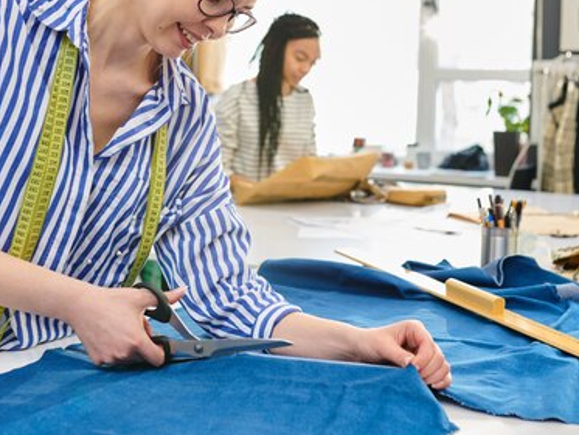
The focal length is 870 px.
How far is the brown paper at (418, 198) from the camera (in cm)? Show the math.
Edge pixels: (382, 196), (446, 197)
Physical size ≈ 21.9 cm
Apparent size = √((446 - 382)² + (197 - 196)²) = 64 px
Depth = focal length · physical size / apparent size = 870 · 21.9 / 64 = 297.7 cm
